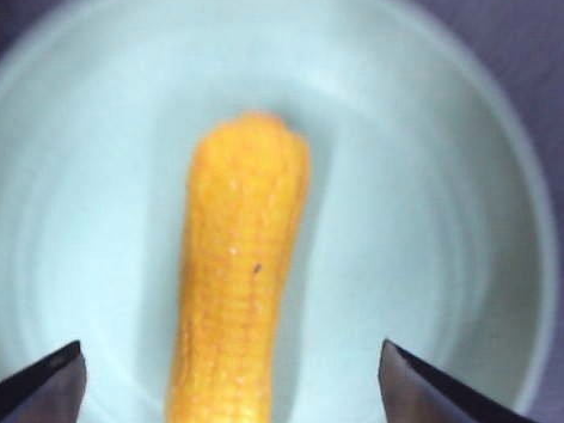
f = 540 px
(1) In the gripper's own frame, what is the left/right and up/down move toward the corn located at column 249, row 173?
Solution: 0.5 cm right / 3.5 cm up
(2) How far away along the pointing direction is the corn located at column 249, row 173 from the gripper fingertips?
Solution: 4.4 cm
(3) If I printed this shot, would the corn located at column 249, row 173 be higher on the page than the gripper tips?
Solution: yes
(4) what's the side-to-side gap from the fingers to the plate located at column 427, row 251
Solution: 7.1 cm right
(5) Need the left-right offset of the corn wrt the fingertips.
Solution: 0.5 cm right
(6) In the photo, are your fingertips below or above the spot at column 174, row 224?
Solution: below
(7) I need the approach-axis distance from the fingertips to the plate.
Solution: 6.8 cm
